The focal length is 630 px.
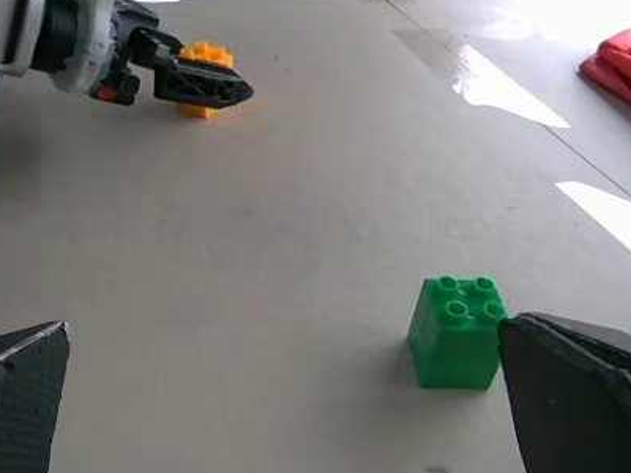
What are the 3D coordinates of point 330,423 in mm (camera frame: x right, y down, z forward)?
(6, 76, 252)

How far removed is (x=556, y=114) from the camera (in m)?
0.505

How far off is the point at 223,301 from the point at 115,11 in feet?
0.697

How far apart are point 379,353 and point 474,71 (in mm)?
351

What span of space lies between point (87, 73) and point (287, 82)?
181mm

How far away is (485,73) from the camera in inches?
21.99

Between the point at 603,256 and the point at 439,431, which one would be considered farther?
the point at 603,256

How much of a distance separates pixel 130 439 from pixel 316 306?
0.370ft

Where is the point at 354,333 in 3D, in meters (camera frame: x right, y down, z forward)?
(0.017, 0.046, 0.295)

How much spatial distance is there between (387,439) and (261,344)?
0.232ft

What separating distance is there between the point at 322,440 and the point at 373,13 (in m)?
0.524

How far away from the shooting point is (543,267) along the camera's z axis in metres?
0.350

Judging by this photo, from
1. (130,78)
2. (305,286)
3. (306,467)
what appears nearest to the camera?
(306,467)

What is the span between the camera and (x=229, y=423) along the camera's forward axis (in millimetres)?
246

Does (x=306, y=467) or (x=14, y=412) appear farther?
(x=306, y=467)

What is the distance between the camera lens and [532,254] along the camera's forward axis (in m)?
0.358

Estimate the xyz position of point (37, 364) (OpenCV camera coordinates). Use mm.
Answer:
(-38, 18, 81)

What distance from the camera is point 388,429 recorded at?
25.3 cm

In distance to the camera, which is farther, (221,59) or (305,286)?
(221,59)

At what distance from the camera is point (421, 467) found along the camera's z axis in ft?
0.791

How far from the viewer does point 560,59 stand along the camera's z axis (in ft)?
1.955

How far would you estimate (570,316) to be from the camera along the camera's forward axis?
12.62 inches

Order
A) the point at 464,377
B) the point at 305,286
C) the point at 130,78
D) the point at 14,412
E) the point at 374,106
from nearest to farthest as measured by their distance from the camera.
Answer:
the point at 14,412
the point at 464,377
the point at 305,286
the point at 130,78
the point at 374,106
